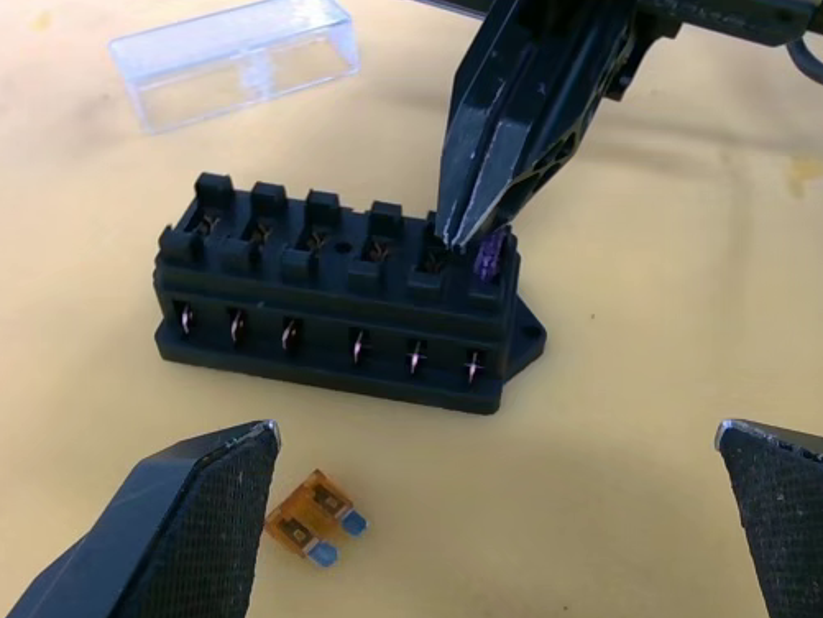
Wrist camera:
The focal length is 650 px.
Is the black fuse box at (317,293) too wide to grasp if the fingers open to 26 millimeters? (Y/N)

Y

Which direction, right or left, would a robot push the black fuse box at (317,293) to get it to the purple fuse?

right

